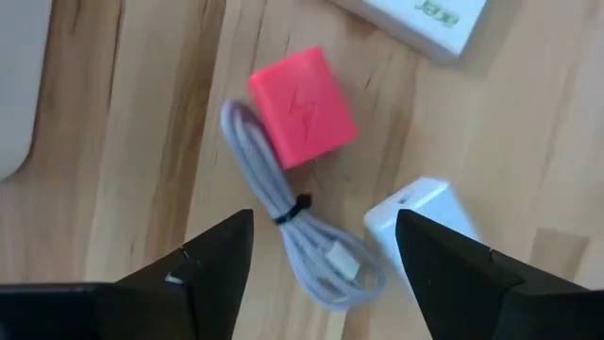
<question>Let me know the depth of the pink cube at <302, 109>. Report lengths in cm.</question>
<answer>About 11.6 centimeters</answer>
<question>Does the pink cube at <302, 109> measure less than 2 centimeters from side to side? True or false?</question>
<answer>False</answer>
<question>distance camera the white cube at <444, 208>
Report lengths in cm.</question>
<answer>About 13.0 centimeters</answer>
